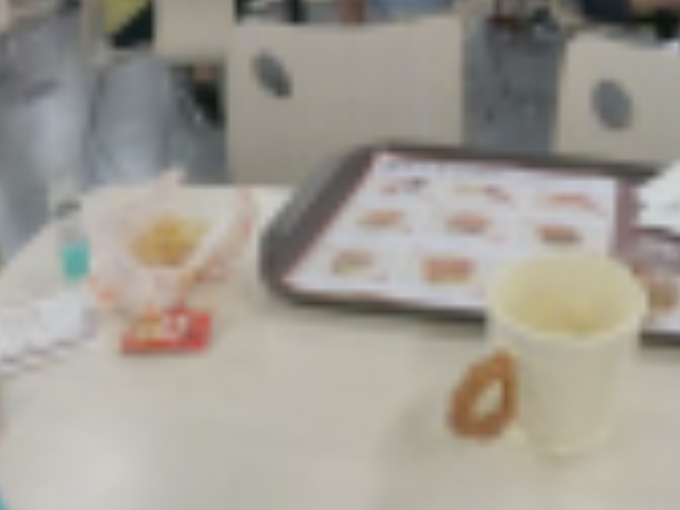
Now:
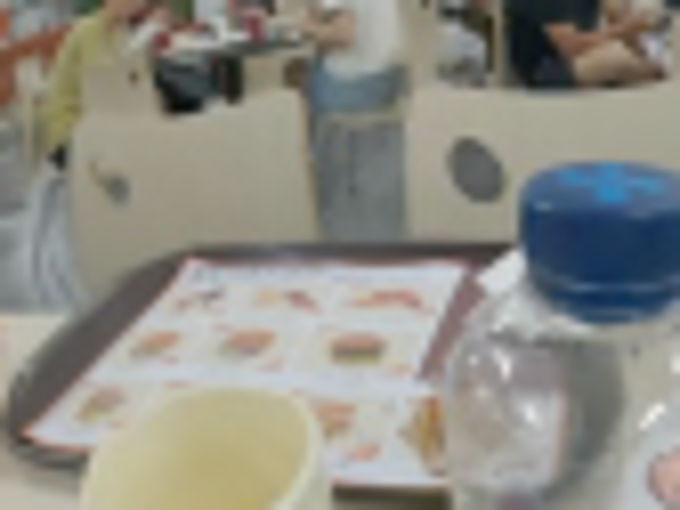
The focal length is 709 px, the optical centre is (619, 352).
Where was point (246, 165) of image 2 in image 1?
[408, 76]
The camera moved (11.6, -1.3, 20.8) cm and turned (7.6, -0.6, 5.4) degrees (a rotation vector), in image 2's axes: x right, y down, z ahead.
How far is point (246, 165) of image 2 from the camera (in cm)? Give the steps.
Match in image 1: (408, 76)
Lens distortion: too large to triangulate
Depth ~ 68.4 cm
